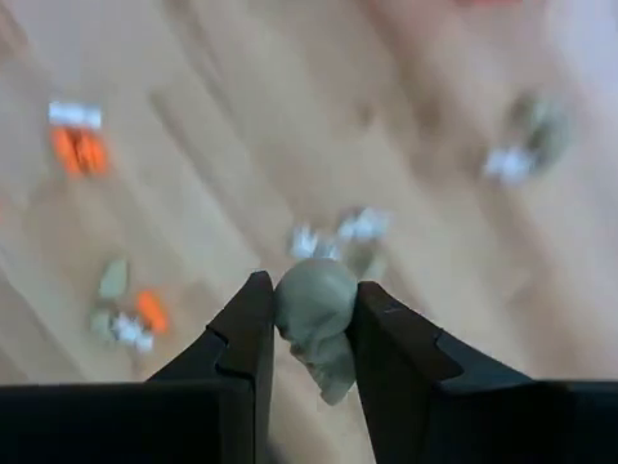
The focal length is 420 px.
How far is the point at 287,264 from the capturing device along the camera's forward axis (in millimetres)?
325

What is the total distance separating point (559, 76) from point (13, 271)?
43.7cm

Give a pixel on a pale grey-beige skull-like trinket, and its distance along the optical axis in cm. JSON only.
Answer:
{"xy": [317, 320], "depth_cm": 9.8}

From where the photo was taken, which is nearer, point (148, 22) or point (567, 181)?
point (148, 22)

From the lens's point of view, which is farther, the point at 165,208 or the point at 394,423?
the point at 165,208

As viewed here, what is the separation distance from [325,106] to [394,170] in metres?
0.069

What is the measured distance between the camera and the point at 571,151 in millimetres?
316

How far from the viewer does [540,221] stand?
12.78 inches

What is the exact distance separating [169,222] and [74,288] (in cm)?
9.6

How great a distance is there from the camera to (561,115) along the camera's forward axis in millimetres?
311

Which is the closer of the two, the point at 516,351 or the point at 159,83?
the point at 159,83

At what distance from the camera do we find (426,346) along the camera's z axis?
0.072 meters

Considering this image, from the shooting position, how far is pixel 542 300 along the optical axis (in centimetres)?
33.6

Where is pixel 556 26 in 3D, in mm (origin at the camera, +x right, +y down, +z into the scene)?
(172, -143, 301)

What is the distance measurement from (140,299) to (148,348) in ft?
0.130

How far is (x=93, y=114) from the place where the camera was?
295 mm

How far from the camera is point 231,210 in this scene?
0.317 m

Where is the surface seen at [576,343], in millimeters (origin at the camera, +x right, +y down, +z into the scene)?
(210, 88, 342)
